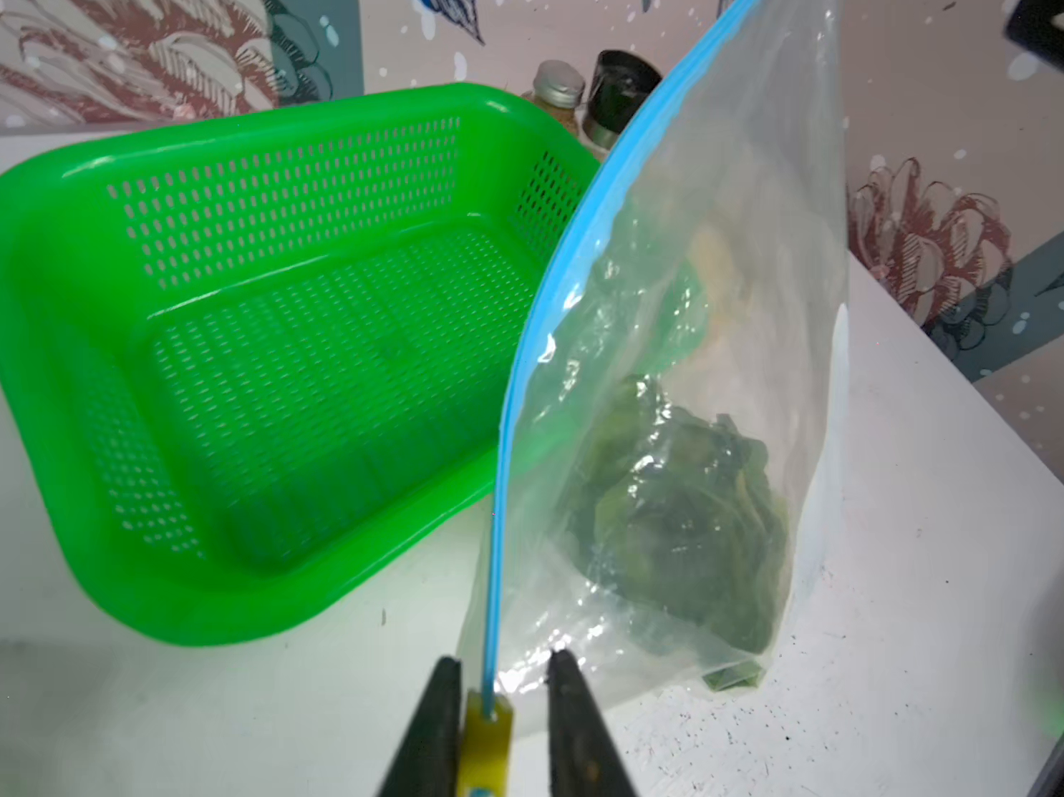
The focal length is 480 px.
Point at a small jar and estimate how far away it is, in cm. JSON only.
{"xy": [555, 96], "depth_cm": 39.5}
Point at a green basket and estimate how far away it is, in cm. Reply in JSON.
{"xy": [250, 292], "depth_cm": 35.1}
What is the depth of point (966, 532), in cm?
43.3
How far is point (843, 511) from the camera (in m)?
0.41
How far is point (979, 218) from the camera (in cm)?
56.5
